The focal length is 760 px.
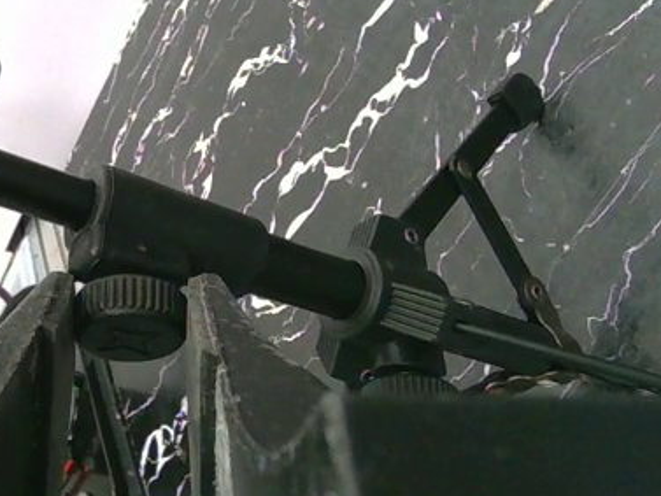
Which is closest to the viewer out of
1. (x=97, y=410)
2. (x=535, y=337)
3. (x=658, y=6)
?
(x=535, y=337)

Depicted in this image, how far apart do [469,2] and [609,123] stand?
0.093 meters

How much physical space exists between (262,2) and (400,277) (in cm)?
33.3

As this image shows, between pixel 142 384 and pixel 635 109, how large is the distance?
309mm

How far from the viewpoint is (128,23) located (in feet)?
2.183

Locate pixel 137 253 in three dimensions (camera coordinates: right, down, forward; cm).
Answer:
(-3.6, 0.1, 14.0)

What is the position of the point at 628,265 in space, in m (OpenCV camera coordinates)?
(0.083, 0.004, 0.239)

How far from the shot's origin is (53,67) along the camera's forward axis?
65.9 centimetres

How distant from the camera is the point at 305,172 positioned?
378 mm

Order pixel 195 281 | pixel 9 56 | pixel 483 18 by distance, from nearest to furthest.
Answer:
pixel 195 281
pixel 483 18
pixel 9 56

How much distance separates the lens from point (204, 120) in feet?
1.584

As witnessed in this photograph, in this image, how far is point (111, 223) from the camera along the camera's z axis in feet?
0.451

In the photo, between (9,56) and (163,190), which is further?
(9,56)

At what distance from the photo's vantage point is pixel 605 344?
23.8 centimetres

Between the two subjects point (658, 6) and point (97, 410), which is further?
point (97, 410)

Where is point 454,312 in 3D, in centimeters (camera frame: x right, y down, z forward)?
(2.6, 1.4, 17.9)

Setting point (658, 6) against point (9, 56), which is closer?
point (658, 6)

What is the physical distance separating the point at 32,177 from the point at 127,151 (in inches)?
18.17

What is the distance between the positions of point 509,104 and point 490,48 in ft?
0.166

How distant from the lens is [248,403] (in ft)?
0.265

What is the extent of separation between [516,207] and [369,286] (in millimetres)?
113

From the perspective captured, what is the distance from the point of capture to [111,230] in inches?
5.40

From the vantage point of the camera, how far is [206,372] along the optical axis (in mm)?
94
